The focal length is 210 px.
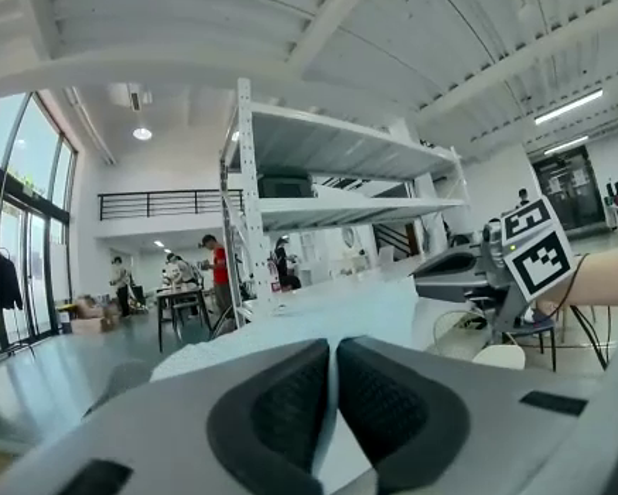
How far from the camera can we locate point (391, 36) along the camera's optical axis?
119.8 cm

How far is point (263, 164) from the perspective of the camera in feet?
4.271

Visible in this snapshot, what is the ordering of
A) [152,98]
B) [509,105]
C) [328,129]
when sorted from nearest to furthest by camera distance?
[328,129], [509,105], [152,98]

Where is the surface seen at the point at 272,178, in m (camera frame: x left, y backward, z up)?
(0.169, -0.928, 0.307)

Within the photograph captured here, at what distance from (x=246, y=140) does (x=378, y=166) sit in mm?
1240

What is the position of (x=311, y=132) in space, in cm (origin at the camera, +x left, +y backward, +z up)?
(-0.8, -100.3, 59.0)

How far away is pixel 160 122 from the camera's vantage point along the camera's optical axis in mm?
4893

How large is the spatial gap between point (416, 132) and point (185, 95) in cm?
550.0

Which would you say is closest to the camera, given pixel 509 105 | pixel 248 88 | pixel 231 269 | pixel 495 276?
pixel 495 276

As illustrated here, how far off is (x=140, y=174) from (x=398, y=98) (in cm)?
681.8

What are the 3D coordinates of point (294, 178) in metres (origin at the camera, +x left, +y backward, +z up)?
(0.070, -0.974, 0.322)

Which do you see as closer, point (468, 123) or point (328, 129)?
point (328, 129)

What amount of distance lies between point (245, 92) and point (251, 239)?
599 mm

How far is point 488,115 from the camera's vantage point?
7.721ft

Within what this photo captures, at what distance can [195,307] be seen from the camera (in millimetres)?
4309

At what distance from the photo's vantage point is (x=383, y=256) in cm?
388.4

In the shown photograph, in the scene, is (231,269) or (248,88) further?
(231,269)

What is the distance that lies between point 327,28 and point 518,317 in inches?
70.53

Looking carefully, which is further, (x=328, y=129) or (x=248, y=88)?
(x=328, y=129)

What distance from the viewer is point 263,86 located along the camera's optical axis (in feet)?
4.825

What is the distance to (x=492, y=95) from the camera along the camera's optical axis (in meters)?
1.865

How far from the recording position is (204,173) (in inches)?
239.29

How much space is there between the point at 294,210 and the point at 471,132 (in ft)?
13.649
